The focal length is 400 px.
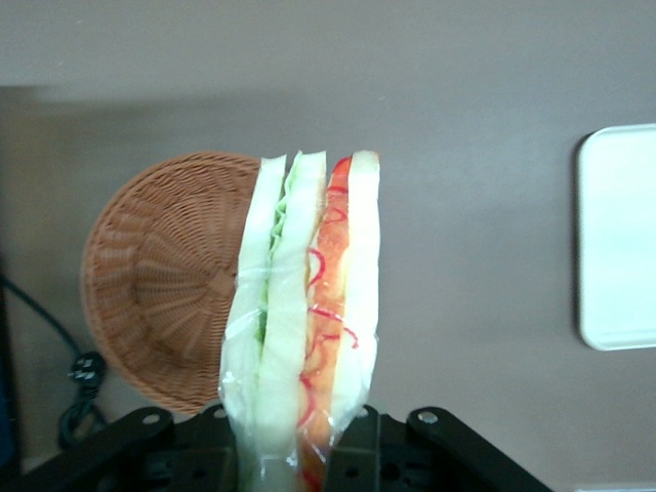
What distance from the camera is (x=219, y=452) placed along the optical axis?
0.091m

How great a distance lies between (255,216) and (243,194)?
0.333m

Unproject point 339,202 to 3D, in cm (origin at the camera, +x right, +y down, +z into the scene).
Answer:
(0.3, -1.6, 13.4)

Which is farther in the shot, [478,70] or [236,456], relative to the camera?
[478,70]

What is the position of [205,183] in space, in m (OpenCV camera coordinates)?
(-0.141, -0.076, 0.446)

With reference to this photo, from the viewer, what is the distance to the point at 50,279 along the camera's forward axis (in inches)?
19.09

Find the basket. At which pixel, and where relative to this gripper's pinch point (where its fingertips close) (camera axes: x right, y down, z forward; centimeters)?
[165,288], offset (-18.4, -0.8, 30.8)

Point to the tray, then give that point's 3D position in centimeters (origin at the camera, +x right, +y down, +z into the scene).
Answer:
(617, 239), at (34.5, -1.4, 47.5)

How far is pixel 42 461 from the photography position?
1.679ft

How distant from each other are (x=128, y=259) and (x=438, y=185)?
1.224 feet

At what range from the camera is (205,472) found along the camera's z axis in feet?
0.278

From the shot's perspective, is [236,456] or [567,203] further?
[567,203]

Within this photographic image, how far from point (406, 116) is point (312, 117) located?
0.361ft

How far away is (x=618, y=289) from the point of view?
48.1 cm

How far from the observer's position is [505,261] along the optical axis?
48.1 cm

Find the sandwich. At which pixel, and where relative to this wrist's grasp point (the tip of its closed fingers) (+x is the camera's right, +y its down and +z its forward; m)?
(305, 309), offset (0.005, -0.036, -0.052)

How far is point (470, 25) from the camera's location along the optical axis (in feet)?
1.482

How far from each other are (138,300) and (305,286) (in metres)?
0.423

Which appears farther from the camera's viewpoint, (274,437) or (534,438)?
(534,438)

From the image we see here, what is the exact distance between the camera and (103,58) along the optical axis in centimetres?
45.8
